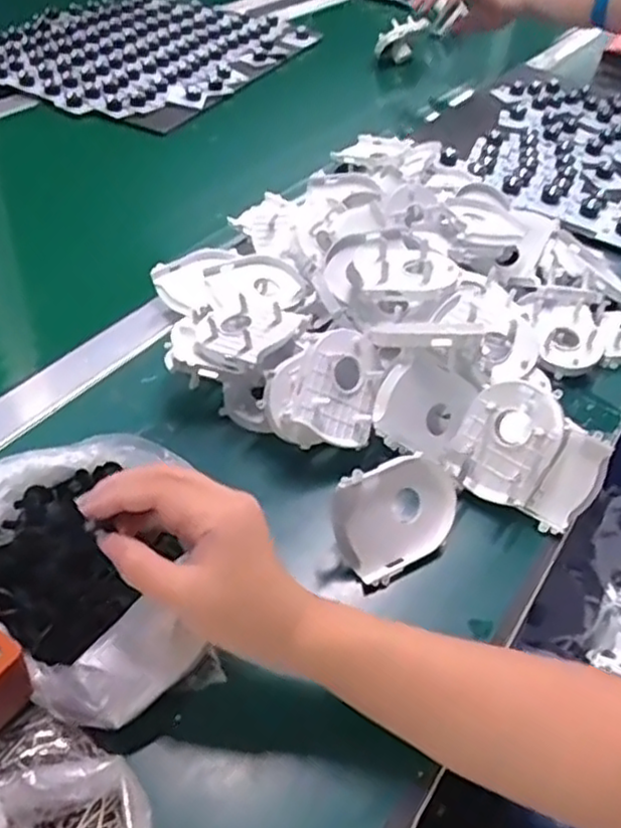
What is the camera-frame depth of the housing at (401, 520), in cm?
46.2
